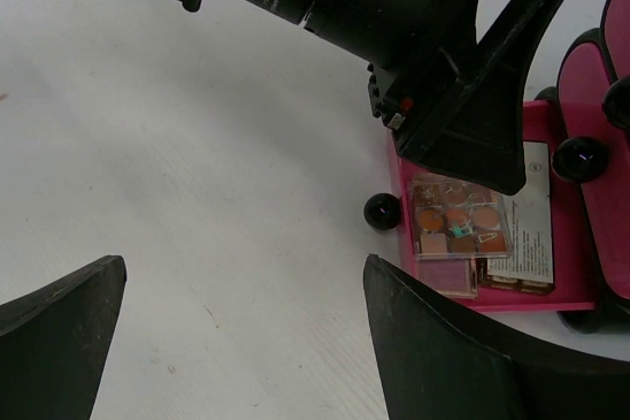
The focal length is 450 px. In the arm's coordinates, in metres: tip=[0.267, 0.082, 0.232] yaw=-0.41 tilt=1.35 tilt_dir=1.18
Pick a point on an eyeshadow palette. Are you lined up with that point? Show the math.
Eyeshadow palette: at (458, 223)
Spot straight below the gripper: (278, 367)
Error right in the picture ≈ 0.142 m
Error up in the picture ≈ 0.101 m
Picture right, in the arm's axes = (cos(yaw), sin(yaw)) = (cos(-0.41), sin(-0.41)) = (0.917, -0.399)
Picture up, in the arm's axes = (-sin(yaw), cos(yaw)) = (0.399, 0.917)
Move = error right × picture right + error up × picture up = 0.142 × (0.917, -0.399) + 0.101 × (0.399, 0.917) = (0.171, 0.036) m
Target = tip + move = (0.267, 0.082) + (0.171, 0.036) = (0.438, 0.118) m
Length of the move = √(0.171² + 0.036²) = 0.175 m
Lined up (within 0.02 m)? 0.175 ≥ 0.02, so no
